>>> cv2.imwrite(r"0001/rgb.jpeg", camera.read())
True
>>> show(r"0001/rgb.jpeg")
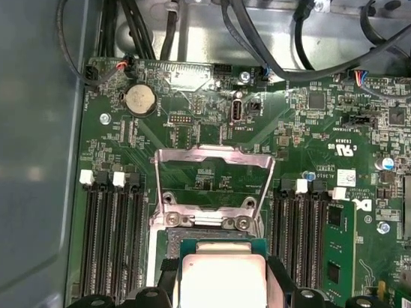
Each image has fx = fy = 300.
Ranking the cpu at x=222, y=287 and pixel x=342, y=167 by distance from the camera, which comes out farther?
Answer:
pixel x=342, y=167
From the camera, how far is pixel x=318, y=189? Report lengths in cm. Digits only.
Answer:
18.6
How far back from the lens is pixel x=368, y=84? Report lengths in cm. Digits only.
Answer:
21.1
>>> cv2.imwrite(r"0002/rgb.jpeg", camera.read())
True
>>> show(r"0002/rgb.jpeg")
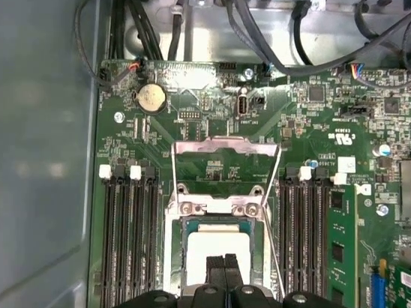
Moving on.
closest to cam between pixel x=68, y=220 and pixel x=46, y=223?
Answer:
pixel x=46, y=223
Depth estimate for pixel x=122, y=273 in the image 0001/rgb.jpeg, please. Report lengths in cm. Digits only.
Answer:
19.5
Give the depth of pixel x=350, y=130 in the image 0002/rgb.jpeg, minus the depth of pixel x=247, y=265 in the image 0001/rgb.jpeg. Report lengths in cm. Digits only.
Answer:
7.5
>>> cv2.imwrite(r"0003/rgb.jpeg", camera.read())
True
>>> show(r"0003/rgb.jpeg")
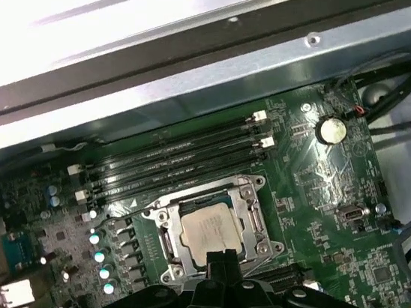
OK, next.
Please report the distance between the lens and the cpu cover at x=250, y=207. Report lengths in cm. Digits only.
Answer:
23.5
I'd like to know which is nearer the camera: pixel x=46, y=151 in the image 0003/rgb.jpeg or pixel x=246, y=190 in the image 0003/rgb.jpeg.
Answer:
pixel x=46, y=151 in the image 0003/rgb.jpeg
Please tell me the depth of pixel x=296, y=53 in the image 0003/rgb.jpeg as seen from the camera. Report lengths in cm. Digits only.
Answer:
8.9
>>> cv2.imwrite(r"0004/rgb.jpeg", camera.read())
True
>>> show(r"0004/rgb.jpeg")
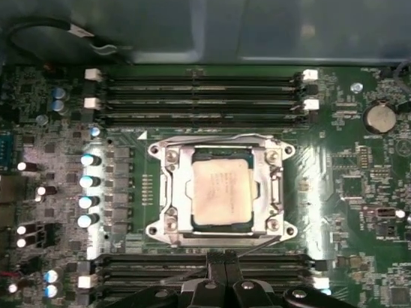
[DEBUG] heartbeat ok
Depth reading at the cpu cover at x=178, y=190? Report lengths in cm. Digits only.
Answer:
20.1
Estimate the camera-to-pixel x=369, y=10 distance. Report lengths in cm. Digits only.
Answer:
15.0
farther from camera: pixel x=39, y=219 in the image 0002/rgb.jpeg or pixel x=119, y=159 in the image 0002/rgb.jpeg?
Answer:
pixel x=119, y=159 in the image 0002/rgb.jpeg
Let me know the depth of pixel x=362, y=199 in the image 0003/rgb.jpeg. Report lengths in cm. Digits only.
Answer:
23.8
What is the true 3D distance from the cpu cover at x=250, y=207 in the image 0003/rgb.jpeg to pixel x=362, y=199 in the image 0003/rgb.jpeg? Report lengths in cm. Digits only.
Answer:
9.1
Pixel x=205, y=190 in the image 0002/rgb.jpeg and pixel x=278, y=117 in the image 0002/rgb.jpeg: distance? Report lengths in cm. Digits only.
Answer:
7.6
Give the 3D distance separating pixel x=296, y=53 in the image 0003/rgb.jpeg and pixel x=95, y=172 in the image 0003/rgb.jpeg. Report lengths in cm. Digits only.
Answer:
19.5
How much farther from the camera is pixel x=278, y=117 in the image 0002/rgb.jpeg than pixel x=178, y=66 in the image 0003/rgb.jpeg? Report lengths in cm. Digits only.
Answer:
13.1
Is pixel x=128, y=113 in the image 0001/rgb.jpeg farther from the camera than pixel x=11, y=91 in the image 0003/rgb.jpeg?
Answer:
Yes.
